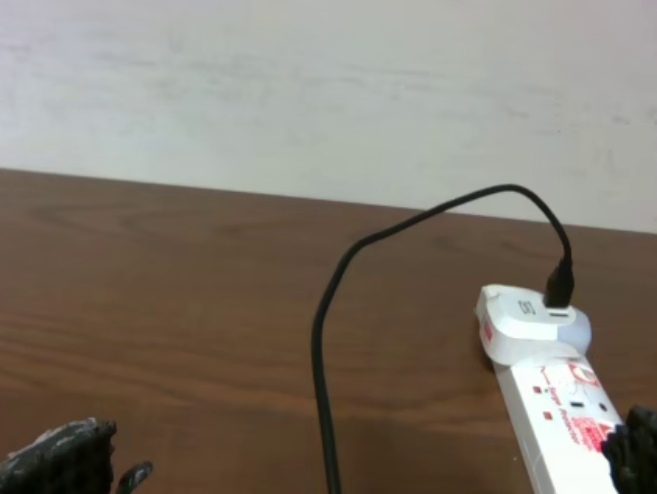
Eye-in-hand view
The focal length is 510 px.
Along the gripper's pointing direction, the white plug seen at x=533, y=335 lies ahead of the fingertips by 0.22 m.
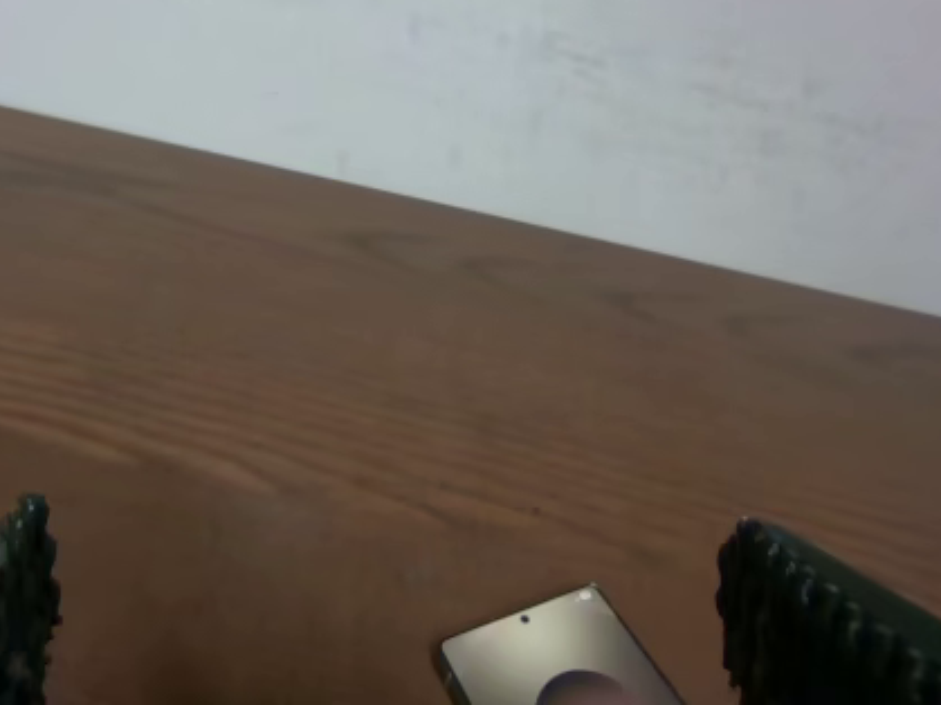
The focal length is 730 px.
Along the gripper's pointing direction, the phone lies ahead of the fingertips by 0.11 m.
